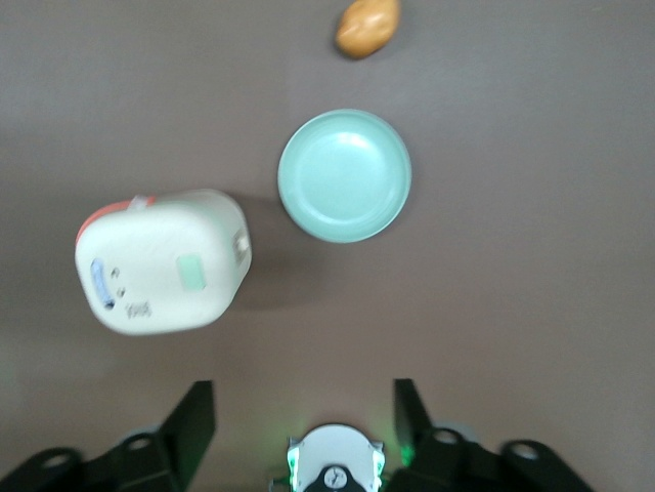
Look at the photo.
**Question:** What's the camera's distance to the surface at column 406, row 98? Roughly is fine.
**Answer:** Roughly 0.59 m.

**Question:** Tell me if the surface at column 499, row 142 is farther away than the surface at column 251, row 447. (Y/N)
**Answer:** N.

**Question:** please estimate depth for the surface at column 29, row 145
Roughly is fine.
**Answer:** Roughly 0.62 m.

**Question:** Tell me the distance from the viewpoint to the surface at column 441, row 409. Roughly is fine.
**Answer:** Roughly 0.74 m.

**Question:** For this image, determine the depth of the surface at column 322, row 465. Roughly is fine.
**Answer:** Roughly 0.69 m.

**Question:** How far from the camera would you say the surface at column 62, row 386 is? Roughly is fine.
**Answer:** Roughly 0.74 m.

